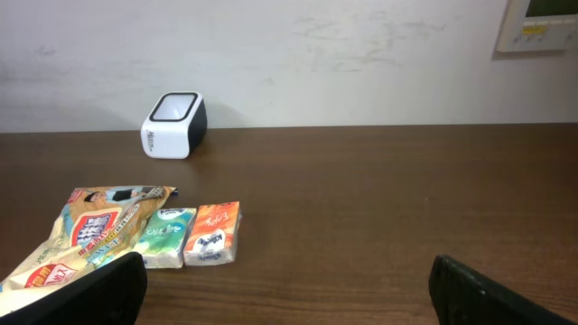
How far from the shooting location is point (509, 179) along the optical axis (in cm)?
42.3

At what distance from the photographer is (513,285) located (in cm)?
27.2

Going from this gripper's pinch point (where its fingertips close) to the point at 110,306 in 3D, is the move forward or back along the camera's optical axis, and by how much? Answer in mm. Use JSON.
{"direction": "back", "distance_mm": 17}

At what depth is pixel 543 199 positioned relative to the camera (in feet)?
1.24

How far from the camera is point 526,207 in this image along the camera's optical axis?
0.37 m

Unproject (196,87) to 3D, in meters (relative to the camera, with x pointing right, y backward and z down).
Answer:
(-0.189, -0.614, -0.156)

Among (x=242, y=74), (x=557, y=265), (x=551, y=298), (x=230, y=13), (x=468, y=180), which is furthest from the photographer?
(x=242, y=74)

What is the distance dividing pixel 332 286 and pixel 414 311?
0.07 m

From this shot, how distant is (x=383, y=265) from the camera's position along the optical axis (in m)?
0.30

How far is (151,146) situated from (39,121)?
14.75 inches

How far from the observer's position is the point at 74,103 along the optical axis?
2.127ft

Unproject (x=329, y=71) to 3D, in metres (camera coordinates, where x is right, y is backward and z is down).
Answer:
(0.085, -0.582, -0.178)

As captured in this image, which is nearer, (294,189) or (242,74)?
(294,189)

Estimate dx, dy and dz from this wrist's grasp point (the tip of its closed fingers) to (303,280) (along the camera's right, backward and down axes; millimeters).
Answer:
(18, -195, 83)

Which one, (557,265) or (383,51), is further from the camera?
(383,51)

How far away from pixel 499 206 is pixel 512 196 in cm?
3.6

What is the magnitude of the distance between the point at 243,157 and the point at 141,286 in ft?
1.42

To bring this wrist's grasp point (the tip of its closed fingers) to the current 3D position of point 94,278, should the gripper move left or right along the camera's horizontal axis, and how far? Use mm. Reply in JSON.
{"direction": "left", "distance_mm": 48}

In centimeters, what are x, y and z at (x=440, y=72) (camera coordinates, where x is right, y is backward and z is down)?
(30.1, -57.0, -17.4)

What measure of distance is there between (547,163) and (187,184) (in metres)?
0.56

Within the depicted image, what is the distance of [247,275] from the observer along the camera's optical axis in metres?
0.30

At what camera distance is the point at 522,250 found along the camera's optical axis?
307 millimetres

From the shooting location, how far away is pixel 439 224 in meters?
0.35

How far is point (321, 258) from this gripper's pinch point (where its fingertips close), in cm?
23.2

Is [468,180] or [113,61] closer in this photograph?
[468,180]

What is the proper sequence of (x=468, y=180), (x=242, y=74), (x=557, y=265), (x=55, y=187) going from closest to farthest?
1. (x=557, y=265)
2. (x=468, y=180)
3. (x=55, y=187)
4. (x=242, y=74)

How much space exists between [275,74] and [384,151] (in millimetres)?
262
